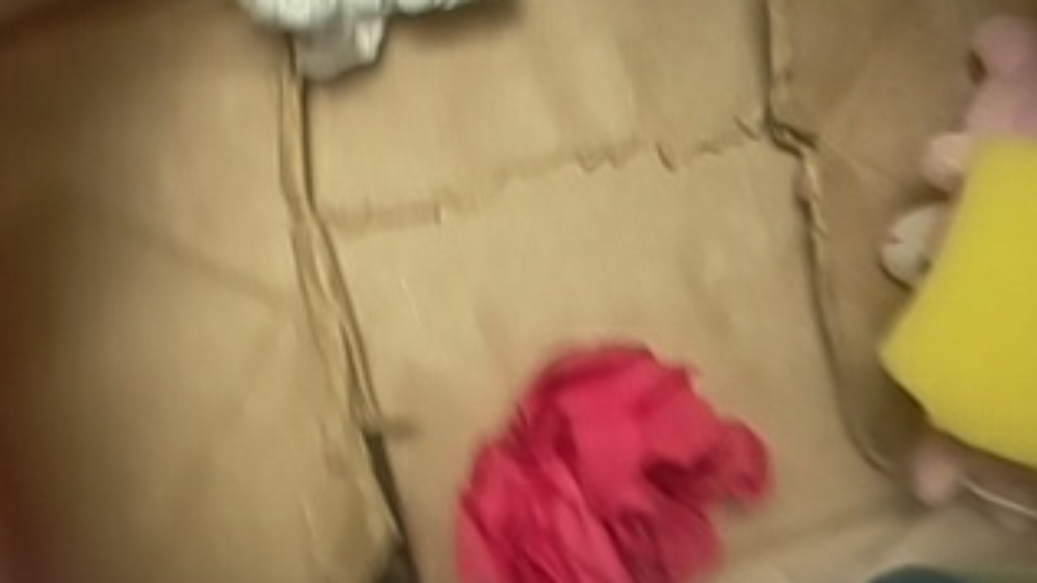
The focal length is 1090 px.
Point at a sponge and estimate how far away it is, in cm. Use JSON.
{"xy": [1002, 340], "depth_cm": 18.2}
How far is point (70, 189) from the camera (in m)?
0.24
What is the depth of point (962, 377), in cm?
18.6
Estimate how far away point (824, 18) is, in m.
0.24
